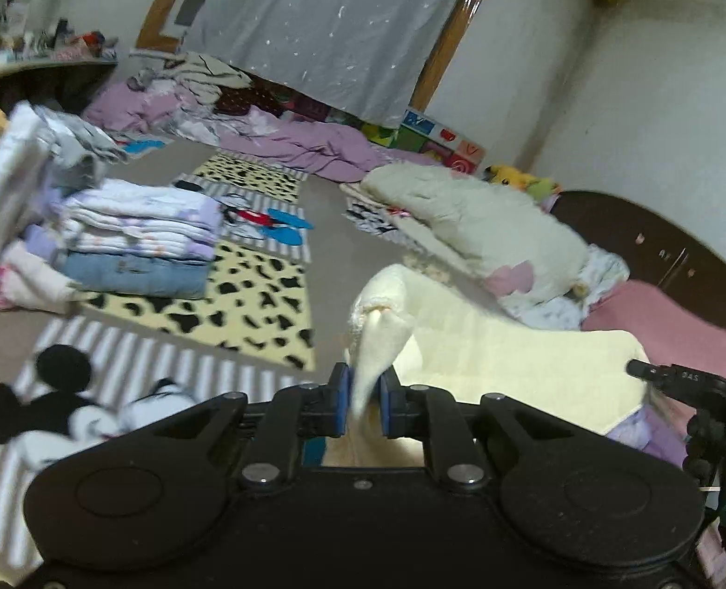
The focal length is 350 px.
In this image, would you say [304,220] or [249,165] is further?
[249,165]

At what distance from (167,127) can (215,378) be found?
1.088 metres

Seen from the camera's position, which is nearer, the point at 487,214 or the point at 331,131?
the point at 487,214

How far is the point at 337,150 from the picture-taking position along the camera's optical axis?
50.54 inches

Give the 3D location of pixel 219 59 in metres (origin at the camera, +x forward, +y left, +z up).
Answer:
(1.188, 0.642, 1.048)

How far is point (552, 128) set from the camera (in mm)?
1664

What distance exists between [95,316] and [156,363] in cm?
10.4

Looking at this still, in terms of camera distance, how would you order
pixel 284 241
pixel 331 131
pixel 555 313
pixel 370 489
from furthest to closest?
1. pixel 331 131
2. pixel 555 313
3. pixel 284 241
4. pixel 370 489

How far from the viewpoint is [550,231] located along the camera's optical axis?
1.047 metres

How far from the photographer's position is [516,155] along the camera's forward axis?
181.7 cm

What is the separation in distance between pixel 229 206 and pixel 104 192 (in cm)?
35.5

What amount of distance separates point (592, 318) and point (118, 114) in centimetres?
176.7

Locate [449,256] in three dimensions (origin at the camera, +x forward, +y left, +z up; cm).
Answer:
(99.9, -25.5, 11.2)

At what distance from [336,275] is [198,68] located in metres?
1.154

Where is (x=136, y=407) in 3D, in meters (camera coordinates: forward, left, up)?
(0.260, 0.211, -0.105)

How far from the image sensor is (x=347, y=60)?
4.411 ft

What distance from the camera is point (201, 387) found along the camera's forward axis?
1.042ft

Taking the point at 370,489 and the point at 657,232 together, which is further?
the point at 657,232

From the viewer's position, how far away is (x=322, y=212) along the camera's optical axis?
36.24 inches

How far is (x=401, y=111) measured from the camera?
5.026 ft

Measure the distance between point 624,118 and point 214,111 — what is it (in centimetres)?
186.8

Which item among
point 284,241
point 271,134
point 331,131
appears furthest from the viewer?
point 331,131

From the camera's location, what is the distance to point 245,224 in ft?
2.185
